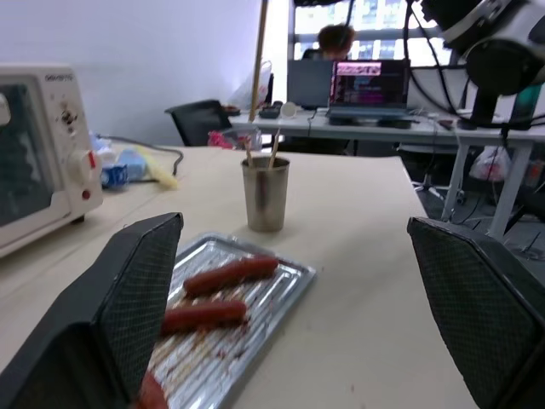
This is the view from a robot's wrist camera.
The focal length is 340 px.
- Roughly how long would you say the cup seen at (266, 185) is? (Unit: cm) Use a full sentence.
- Measured end to end, the cup seen at (266, 185) is approximately 9.9 centimeters.
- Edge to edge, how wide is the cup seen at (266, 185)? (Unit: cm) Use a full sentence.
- The true width of the cup seen at (266, 185) is 5.1 centimeters.
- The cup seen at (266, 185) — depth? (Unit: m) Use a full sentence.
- The distance between the lens and the cup seen at (266, 185) is 0.401 meters.
